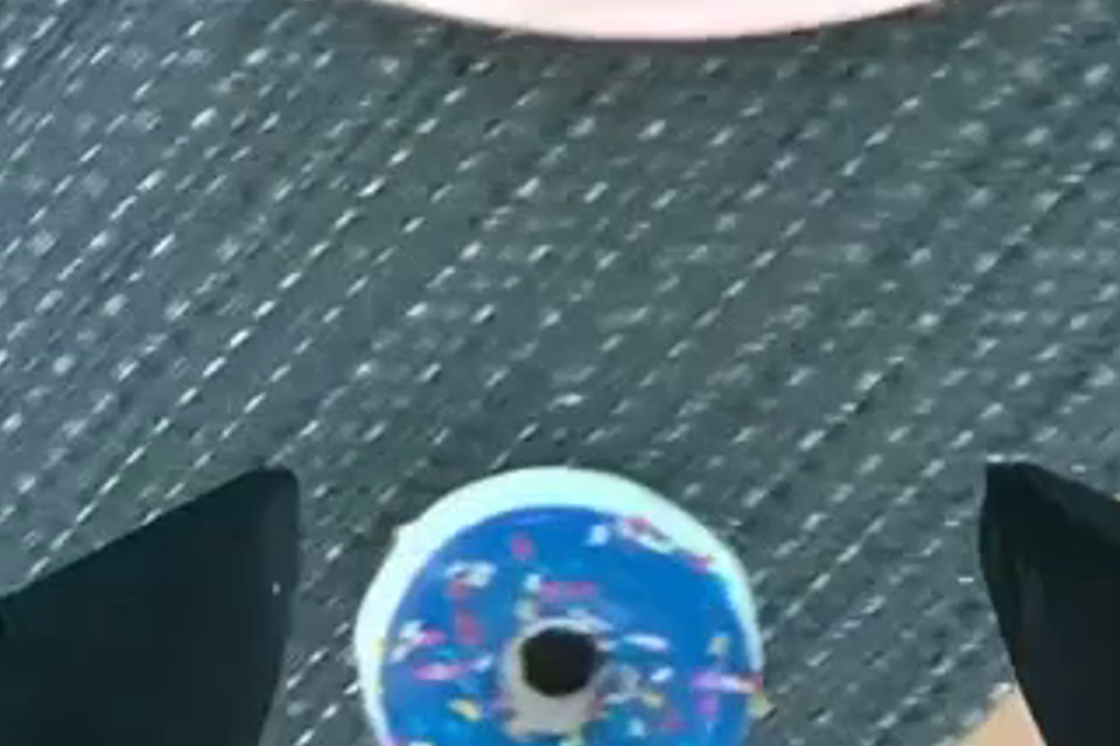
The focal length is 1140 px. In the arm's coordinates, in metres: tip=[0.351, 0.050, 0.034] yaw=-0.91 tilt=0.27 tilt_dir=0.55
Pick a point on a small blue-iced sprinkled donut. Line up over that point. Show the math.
Small blue-iced sprinkled donut: at (558, 653)
Spot straight below the gripper: (624, 465)
Gap right in the picture ≈ -0.008 m
Gap up in the picture ≈ -0.023 m
Picture right, in the arm's axes = (cos(yaw), sin(yaw)) = (cos(-0.91), sin(-0.91)) = (0.614, -0.790)
Picture up, in the arm's axes = (-sin(yaw), cos(yaw)) = (0.790, 0.614)
Move = gap right × picture right + gap up × picture up = -0.008 × (0.614, -0.790) + (-0.023) × (0.790, 0.614) = (-0.023, -0.008) m
Target = tip + move = (0.351, 0.050) + (-0.023, -0.008) = (0.328, 0.042) m
Distance to move = √((-0.023)² + (-0.008)²) = 0.024 m
Already lined up (within 0.02 m)? 0.024 ≥ 0.02, so no
